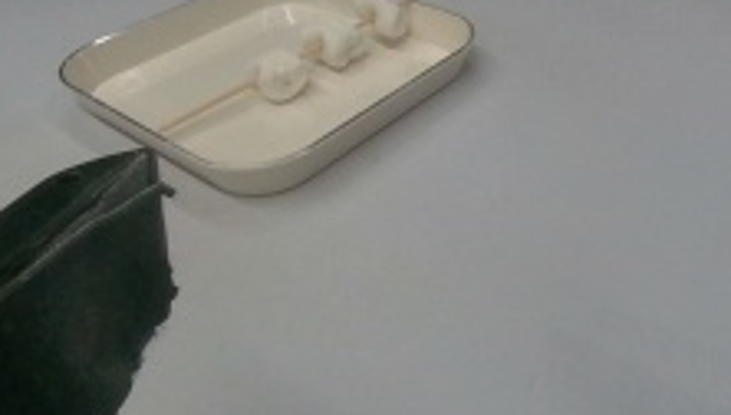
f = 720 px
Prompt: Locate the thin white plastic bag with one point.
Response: not in the image

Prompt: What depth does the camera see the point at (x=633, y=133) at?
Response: 0.280 meters

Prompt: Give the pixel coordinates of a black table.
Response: not in frame

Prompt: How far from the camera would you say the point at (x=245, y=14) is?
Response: 0.395 meters

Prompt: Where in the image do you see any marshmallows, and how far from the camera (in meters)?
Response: (x=330, y=44), 0.355 meters

